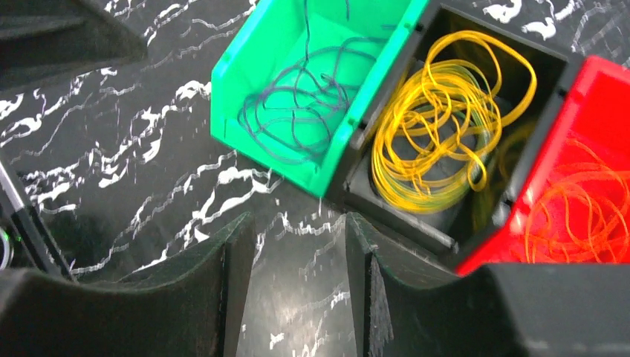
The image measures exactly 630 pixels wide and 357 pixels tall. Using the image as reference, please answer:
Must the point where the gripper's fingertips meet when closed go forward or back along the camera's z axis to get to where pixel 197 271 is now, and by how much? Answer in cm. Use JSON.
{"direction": "back", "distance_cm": 7.1}

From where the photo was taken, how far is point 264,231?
0.308 metres

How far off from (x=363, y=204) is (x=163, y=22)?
308 mm

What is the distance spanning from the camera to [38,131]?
354mm

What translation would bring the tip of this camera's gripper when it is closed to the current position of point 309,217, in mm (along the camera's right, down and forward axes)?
(2, 16, 156)

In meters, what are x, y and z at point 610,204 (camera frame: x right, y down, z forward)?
(0.250, 0.019, 0.270)

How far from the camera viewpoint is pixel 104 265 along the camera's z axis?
0.318m

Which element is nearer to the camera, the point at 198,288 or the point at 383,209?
the point at 198,288

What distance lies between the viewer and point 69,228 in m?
0.329

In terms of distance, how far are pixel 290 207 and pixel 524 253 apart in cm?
20.7

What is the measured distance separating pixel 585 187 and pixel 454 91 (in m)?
0.143

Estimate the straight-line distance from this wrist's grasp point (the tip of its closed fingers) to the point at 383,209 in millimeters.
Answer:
123

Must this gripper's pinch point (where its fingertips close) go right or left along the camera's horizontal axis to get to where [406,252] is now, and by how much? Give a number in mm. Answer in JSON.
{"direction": "right", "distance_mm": 34}

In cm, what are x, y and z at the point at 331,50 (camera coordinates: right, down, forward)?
(1.7, -13.6, 33.2)

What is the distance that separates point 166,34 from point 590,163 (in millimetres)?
444

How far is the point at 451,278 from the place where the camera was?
7.1cm

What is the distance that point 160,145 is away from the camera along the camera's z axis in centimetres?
33.5

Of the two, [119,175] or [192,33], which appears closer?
[119,175]

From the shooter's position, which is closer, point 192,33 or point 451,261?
point 451,261

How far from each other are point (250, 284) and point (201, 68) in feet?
0.763

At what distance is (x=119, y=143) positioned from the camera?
34.1 cm

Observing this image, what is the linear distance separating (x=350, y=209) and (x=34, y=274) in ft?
0.810

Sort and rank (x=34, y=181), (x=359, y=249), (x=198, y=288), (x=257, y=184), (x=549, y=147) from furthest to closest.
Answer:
(x=34, y=181)
(x=257, y=184)
(x=549, y=147)
(x=359, y=249)
(x=198, y=288)

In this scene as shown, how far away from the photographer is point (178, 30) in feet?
1.179

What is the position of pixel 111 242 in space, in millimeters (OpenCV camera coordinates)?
(-206, 60, 321)

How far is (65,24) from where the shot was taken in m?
0.140

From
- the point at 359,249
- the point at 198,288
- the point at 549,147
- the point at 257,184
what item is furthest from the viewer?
the point at 257,184
